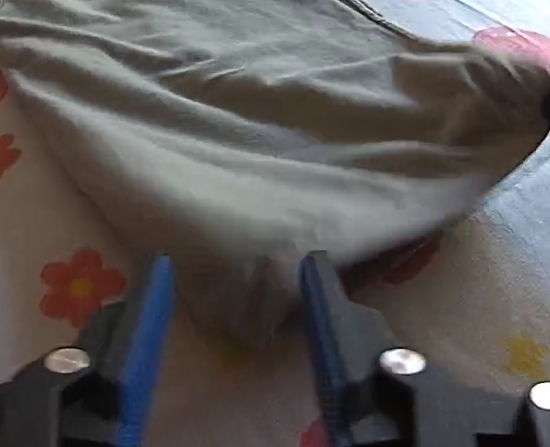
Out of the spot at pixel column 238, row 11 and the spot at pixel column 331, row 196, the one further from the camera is the spot at pixel column 238, row 11.
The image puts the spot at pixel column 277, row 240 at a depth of 17.6 centimetres.
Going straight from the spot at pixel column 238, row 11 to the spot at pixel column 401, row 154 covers 15.9 centimetres.
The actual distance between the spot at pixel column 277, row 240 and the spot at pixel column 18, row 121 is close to 17.5 centimetres.
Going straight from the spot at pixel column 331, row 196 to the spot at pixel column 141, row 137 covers 9.2 centimetres.
